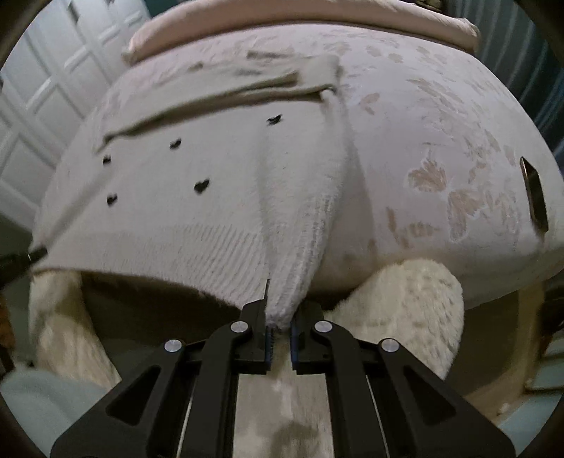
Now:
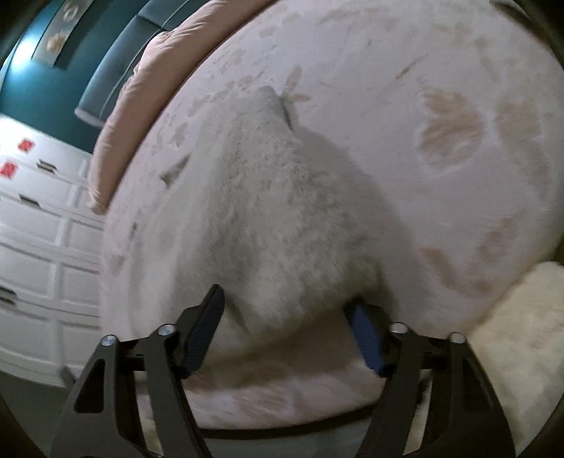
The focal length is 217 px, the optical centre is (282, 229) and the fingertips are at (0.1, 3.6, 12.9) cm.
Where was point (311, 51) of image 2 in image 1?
[392, 92]
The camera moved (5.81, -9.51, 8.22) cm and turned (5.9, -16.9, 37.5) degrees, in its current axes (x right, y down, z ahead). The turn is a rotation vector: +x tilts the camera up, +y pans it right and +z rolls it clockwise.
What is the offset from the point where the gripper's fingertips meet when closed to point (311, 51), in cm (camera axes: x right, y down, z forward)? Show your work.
Same point in image 1: (392, 92)
Lens distortion: too large to triangulate
Estimated depth ~ 19.3 cm
Right of the camera ~ 3.6 cm
Down from the camera ~ -21.3 cm
Offset = (right, down, depth) - fingertips = (3.6, -21.3, 19.3) - (0.1, 3.6, 12.9) = (3.5, -24.9, 6.4) cm
If I closed now, would that point be between the fingertips? no
